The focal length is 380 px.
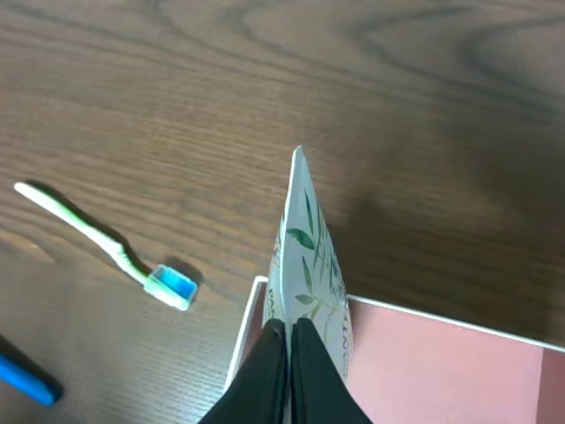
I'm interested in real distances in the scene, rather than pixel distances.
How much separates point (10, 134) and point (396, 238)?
35.4cm

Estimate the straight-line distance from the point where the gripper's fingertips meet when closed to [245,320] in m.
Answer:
0.109

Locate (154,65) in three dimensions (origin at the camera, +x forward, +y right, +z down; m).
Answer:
(0.347, -0.116, -0.133)

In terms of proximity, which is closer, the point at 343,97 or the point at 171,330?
the point at 171,330

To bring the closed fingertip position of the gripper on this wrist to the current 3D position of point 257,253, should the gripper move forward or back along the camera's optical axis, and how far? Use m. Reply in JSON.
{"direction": "forward", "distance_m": 0.202}

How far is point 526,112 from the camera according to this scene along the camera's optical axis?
0.967ft

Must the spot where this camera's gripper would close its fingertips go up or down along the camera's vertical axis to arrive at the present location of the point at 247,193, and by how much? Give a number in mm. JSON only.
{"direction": "up", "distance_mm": 49}

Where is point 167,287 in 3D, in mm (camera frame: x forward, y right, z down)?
(288, -86, 57)

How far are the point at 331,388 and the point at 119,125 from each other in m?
0.331

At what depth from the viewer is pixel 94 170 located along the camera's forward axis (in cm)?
33.1

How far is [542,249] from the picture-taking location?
272mm

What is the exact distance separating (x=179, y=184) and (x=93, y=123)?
0.341 feet

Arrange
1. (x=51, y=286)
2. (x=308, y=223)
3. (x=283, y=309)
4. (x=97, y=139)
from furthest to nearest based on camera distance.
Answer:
1. (x=97, y=139)
2. (x=51, y=286)
3. (x=308, y=223)
4. (x=283, y=309)

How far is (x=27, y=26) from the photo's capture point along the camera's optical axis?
37.5cm

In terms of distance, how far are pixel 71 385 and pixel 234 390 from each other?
0.294m

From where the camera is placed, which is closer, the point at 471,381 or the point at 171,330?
the point at 471,381

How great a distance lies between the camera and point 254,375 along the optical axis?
0.226 feet

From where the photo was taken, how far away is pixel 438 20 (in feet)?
1.052

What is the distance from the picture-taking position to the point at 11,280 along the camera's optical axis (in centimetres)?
31.8

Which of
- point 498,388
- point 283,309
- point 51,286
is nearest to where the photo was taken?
point 283,309

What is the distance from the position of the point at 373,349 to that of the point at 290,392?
22.0 cm

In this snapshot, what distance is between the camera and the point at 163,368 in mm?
287

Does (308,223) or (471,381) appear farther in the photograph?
(471,381)

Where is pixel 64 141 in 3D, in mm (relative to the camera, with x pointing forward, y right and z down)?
(341, -195, -63)

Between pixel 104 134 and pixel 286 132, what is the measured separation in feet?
0.533

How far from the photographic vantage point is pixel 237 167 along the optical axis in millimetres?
315

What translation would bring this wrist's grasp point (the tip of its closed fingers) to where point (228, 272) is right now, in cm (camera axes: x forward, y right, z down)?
(20.2, -4.2, 1.2)
